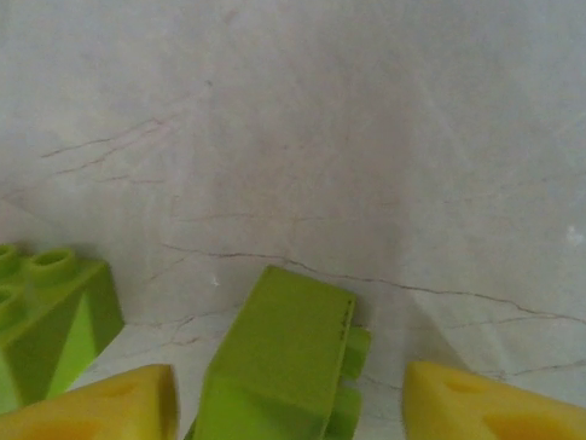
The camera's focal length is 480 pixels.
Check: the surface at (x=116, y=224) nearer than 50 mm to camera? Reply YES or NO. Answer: NO
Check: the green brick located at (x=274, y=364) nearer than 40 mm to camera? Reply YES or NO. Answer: NO
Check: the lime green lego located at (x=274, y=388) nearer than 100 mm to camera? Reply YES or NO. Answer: YES
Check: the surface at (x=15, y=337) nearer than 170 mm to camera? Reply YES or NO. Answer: YES
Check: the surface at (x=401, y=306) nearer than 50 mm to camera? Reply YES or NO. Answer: NO
